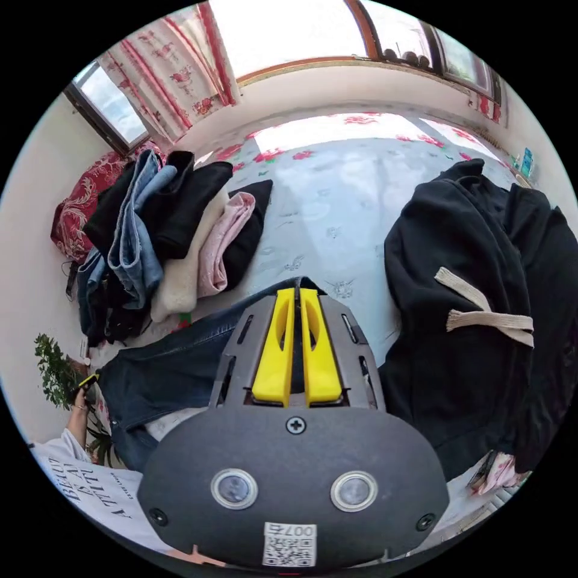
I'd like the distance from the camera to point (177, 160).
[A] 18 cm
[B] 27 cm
B
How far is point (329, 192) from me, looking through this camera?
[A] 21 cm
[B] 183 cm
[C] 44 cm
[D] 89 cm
C
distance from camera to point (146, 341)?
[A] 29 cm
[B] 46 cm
B
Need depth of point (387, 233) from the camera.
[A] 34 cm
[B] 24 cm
A
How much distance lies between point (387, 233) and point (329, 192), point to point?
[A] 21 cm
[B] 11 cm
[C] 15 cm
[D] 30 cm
A
